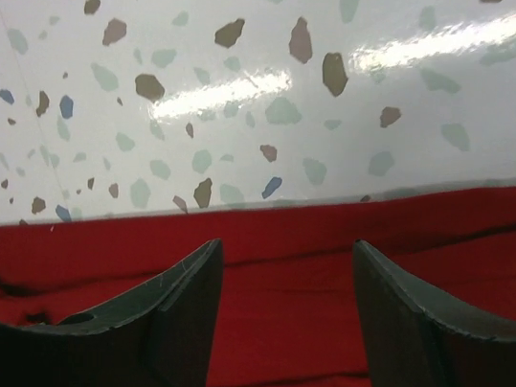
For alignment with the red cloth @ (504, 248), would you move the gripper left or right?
Pretty sure it's right.

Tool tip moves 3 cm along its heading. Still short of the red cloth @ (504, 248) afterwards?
nope

